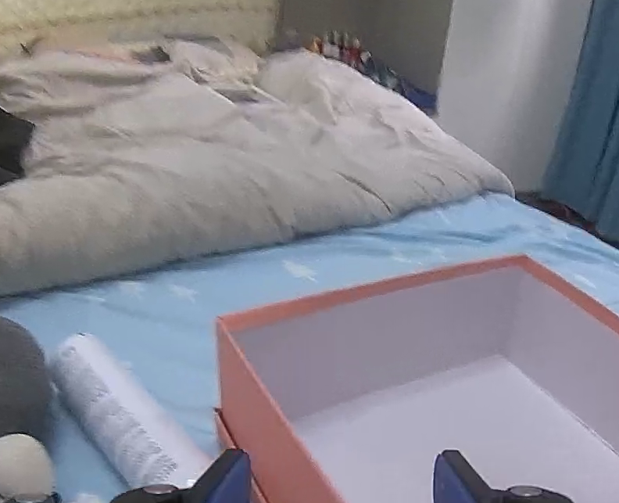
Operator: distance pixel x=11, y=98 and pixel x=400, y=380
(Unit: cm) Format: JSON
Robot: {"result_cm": 82.8}
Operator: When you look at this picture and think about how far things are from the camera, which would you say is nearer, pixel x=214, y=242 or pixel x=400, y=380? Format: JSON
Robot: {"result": "pixel x=400, y=380"}
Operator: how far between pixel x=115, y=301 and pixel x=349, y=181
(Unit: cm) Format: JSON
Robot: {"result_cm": 37.7}
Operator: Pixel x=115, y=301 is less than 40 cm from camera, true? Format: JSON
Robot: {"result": false}
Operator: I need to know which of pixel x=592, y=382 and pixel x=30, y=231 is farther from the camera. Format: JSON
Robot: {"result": "pixel x=30, y=231"}
